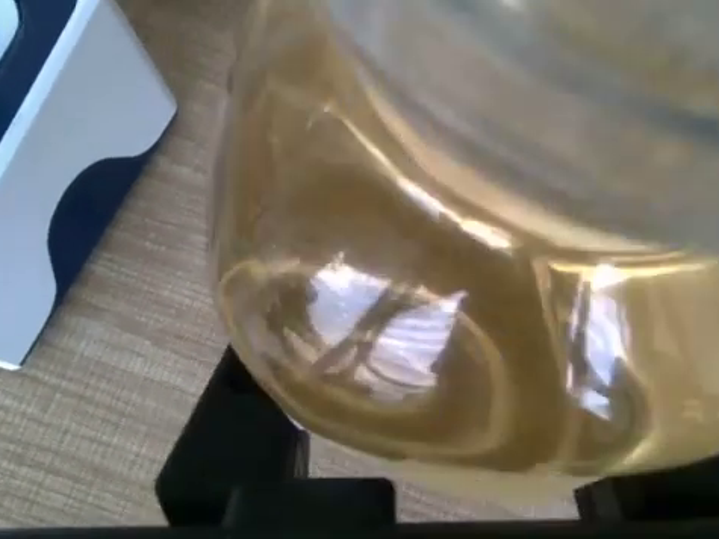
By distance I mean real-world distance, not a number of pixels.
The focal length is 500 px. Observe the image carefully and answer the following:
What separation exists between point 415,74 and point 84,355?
6.25 inches

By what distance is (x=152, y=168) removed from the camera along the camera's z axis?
188mm

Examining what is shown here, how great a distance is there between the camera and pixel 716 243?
18.6 cm

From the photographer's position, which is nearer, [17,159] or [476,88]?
[17,159]

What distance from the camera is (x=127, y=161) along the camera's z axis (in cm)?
16.1

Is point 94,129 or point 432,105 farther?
point 432,105

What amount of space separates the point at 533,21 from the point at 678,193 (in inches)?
3.70

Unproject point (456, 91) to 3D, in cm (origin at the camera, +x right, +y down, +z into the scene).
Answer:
(3.9, -7.1, 19.5)

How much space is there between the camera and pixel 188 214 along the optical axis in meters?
0.19

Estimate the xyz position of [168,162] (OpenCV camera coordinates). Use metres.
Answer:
(-0.072, -0.040, 0.189)

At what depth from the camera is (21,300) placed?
0.14 m

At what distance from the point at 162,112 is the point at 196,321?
0.07 m

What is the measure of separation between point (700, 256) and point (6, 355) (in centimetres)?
23.7

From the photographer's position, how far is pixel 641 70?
20.7cm

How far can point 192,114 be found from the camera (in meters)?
0.19

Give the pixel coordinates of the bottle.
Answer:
[500, 300]

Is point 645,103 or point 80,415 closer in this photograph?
point 80,415

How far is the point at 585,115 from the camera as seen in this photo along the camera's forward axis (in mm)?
199
